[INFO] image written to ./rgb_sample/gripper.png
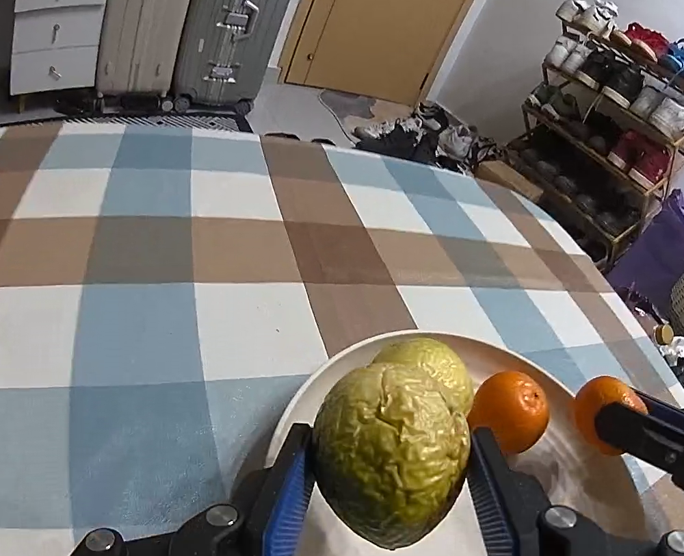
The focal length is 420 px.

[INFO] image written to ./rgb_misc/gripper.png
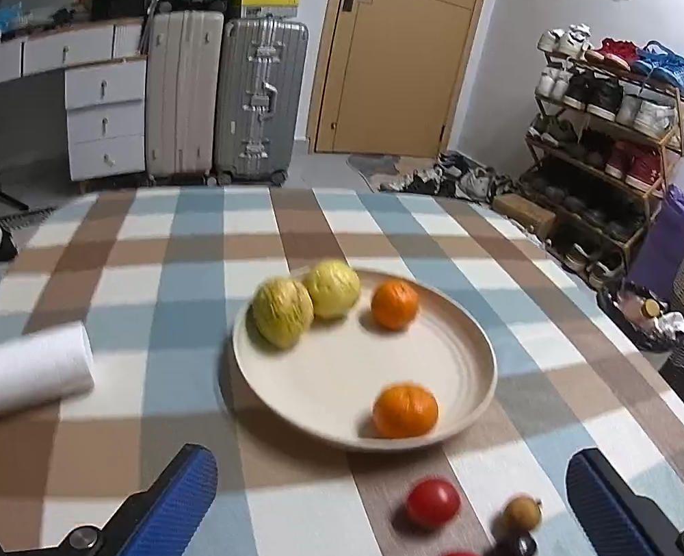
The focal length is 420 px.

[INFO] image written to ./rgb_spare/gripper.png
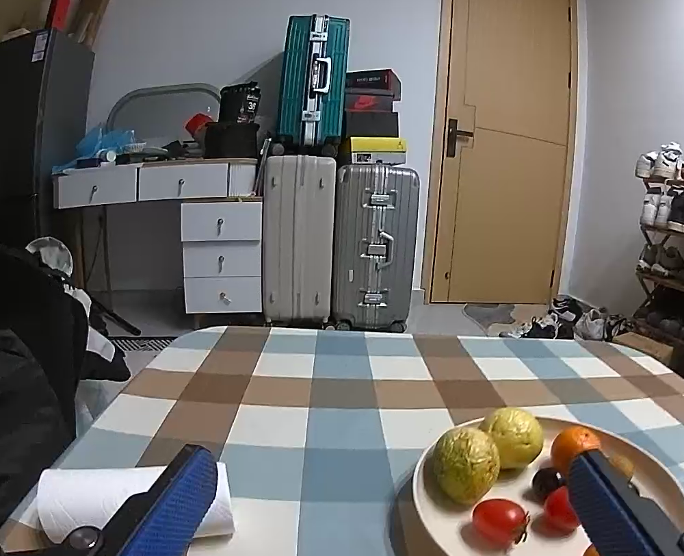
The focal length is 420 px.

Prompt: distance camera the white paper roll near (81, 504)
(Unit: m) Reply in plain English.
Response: About 0.21 m.

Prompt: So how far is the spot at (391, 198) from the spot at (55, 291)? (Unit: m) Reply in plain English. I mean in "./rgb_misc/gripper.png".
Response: Roughly 0.56 m.

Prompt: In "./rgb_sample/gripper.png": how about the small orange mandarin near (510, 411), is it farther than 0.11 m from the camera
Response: yep

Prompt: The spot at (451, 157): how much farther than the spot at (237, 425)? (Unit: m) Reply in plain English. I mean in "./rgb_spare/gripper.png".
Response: Estimated 2.19 m.

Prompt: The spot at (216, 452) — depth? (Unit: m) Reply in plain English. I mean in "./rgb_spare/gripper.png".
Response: Looks like 0.34 m.

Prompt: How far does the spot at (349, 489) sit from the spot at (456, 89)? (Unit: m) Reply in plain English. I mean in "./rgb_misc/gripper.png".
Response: Just about 2.99 m.

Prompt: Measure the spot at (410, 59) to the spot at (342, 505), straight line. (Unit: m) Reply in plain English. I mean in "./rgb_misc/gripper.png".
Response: Just about 2.82 m.

